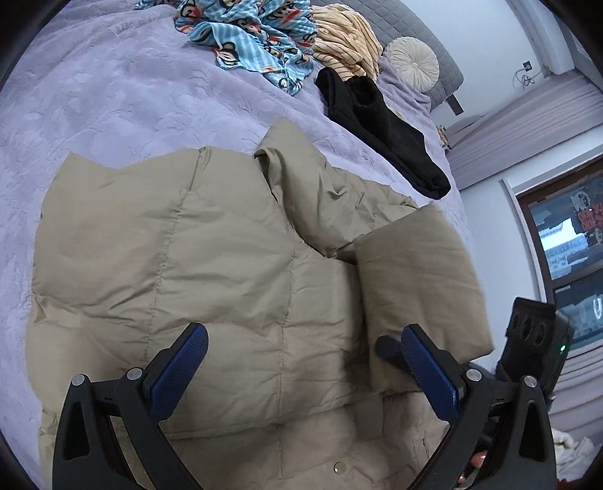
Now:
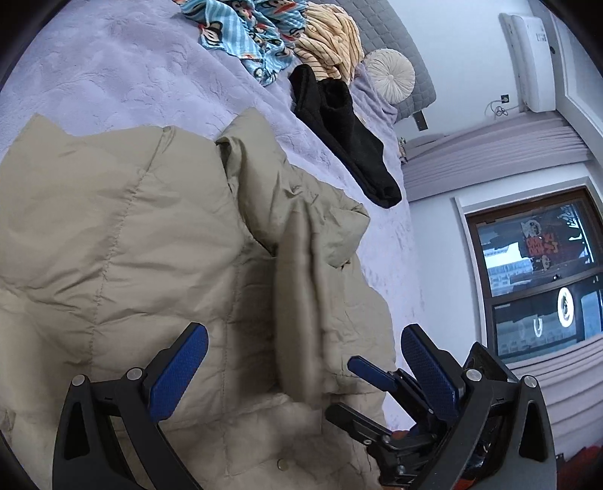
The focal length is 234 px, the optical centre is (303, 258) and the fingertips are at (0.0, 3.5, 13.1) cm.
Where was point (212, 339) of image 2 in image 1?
[267, 343]
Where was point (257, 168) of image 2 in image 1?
[298, 174]
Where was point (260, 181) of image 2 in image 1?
[303, 186]
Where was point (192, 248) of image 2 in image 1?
[242, 258]
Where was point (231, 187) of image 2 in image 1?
[275, 196]
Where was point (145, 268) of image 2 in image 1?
[197, 280]
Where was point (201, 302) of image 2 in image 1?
[255, 308]
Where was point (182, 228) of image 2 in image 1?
[230, 239]
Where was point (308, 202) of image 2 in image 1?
[355, 201]
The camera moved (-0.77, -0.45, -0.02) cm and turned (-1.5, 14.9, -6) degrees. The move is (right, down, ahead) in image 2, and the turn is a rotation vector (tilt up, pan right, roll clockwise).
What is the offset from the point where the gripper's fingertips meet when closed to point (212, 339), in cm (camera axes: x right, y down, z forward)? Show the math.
Match in image 1: (267, 343)
Lens distortion: too large to triangulate
Depth by eye ≈ 15.0 cm
Right of the camera ≈ -6.4 cm
Down from the camera ≈ 5.7 cm
From the fingertips = (right, down, depth) − fingertips = (-6.4, 5.7, 15.0) − (0.0, 3.5, 13.1) = (-6.4, 2.2, 1.9) cm
Between the fingers? no
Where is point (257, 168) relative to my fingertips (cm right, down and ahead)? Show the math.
Match in image 1: (298, 174)
Lens distortion: too large to triangulate
Depth by eye ≈ 19.4 cm
Right of the camera ≈ -4.1 cm
Down from the camera ≈ -8.0 cm
From the fingertips = (right, down, depth) − fingertips = (-4.1, -8.0, 19.4) − (0.0, 3.5, 13.1) = (-4.1, -11.5, 6.3) cm
Between the fingers? no
